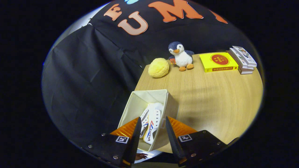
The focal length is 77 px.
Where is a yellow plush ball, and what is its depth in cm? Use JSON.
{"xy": [158, 67], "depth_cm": 50.4}
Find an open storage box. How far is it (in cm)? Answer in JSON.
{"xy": [171, 105], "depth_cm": 27.7}
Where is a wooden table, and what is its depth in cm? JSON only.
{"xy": [210, 98], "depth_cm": 29.2}
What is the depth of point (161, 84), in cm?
53.4
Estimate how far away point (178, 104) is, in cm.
37.3
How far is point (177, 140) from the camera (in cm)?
6.4
